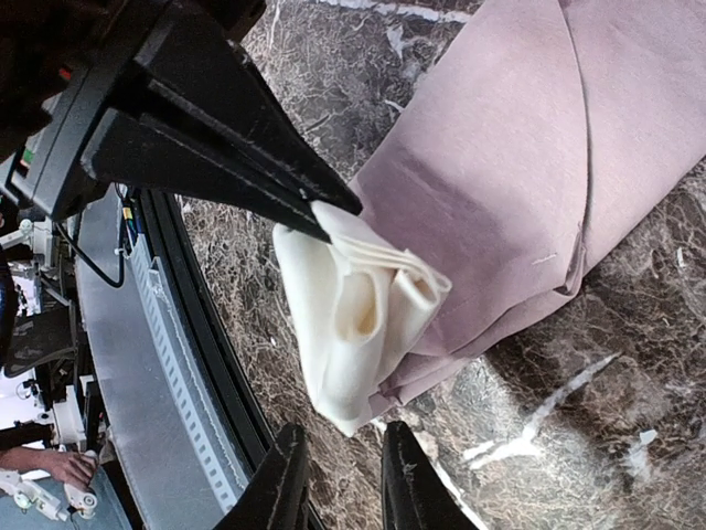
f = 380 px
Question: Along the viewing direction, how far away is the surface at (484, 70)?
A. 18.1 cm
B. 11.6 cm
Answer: B.

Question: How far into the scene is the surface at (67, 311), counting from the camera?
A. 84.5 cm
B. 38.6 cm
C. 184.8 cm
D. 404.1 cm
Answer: C.

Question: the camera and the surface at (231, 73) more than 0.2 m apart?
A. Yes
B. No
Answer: B.

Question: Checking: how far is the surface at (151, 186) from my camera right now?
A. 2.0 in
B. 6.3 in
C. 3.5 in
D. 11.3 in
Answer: C.

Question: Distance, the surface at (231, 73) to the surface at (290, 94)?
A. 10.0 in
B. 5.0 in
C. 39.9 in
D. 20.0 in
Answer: B.

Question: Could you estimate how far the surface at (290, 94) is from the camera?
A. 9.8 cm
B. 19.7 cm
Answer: B.

